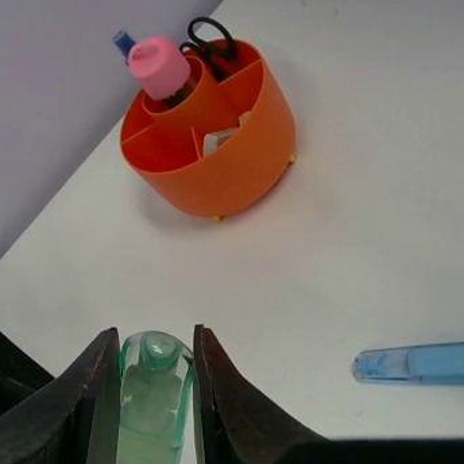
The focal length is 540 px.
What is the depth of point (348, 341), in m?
0.388
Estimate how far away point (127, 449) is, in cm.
16.4
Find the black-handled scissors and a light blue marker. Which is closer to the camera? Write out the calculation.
Black-handled scissors: pixel (208, 51), depth ≈ 48.2 cm
Light blue marker: pixel (448, 364), depth ≈ 33.2 cm
Comparison: 33.2 < 48.2
Closer: light blue marker
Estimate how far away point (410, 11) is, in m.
0.490
